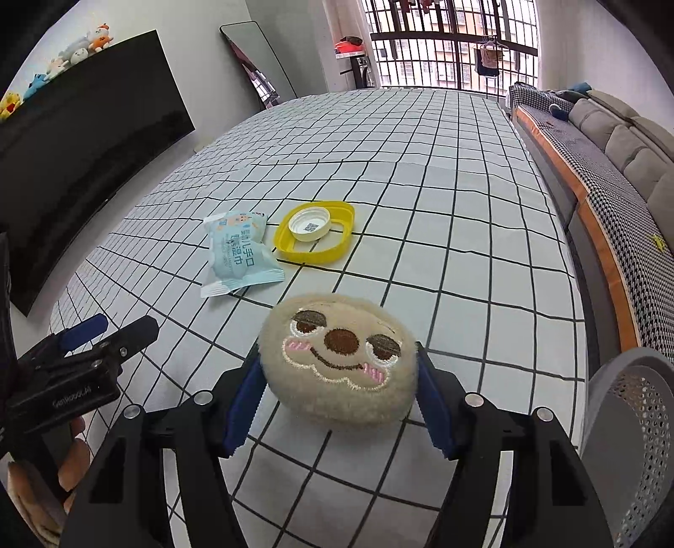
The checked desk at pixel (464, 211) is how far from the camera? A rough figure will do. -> 23 centimeters
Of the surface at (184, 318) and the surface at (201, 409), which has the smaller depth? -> the surface at (201, 409)
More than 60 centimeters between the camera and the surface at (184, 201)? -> no
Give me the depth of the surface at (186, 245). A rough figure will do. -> 29 centimeters
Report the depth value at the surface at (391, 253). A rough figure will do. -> 21 centimeters
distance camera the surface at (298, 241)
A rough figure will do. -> 24 centimeters
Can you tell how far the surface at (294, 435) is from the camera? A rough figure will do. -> 14 centimeters
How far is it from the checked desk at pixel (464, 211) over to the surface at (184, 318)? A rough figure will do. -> 29 centimeters
